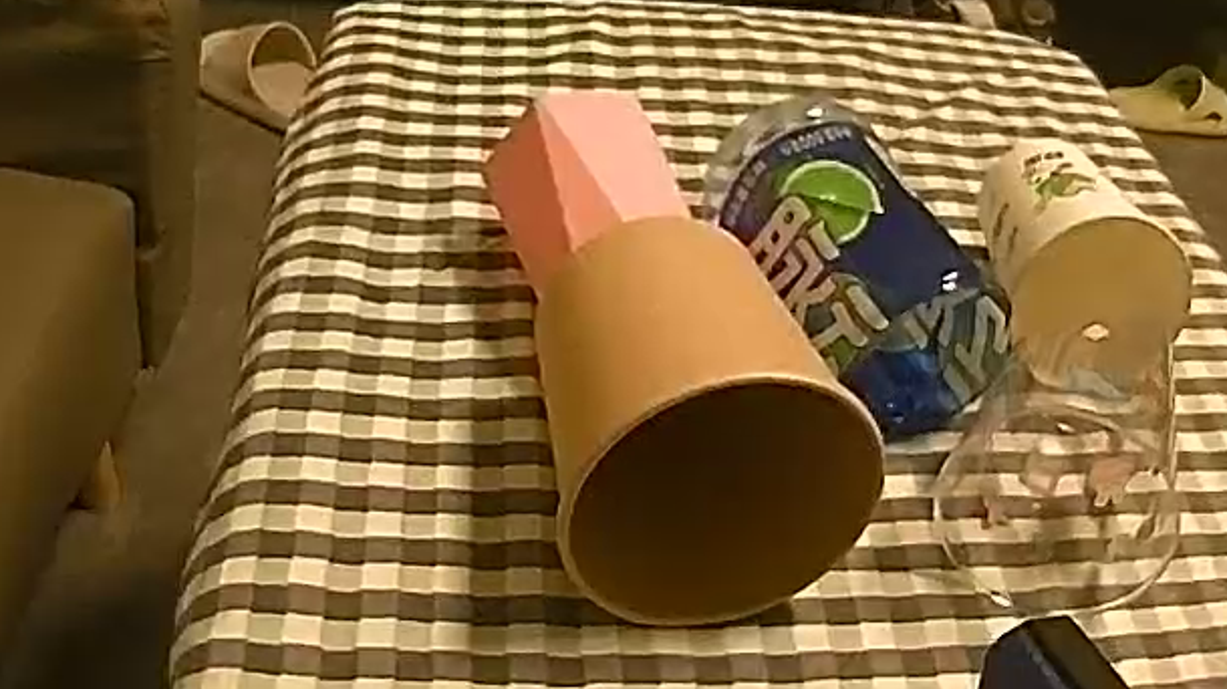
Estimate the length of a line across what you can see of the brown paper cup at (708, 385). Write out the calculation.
Actual size ≈ 11.3 cm
Opposite edges: (690, 220), (734, 617)
Size in pixels = √((734 − 690)² + (617 − 220)²) = 399 px
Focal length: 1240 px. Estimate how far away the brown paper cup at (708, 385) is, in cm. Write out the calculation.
Depth = focal length × actual size ÷ size in pixels = 1240 × 11.3 ÷ 399 = 35.1 cm
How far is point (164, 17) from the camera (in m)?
0.802
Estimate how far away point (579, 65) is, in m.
0.563
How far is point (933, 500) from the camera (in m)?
0.366
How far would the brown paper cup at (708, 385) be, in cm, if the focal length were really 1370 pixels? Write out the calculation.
Depth = focal length × actual size ÷ size in pixels = 1370 × 11.3 ÷ 399 = 38.8 cm
